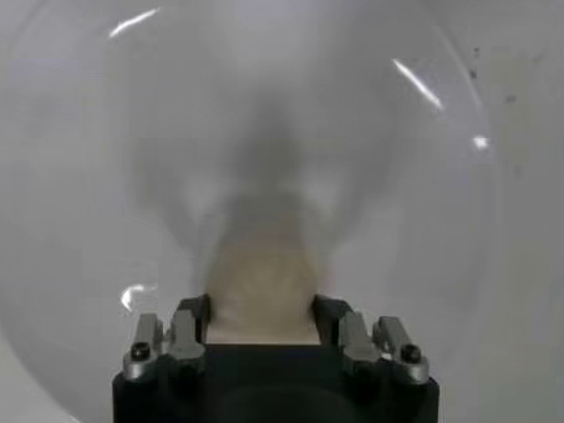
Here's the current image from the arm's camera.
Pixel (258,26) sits 24.7 centimetres from the camera.
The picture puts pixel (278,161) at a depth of 25.8 centimetres.
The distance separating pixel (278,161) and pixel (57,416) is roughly 21.3 centimetres.
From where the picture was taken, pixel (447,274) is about 28.3 centimetres away.
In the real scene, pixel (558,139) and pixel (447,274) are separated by 11.8 centimetres, point to point.
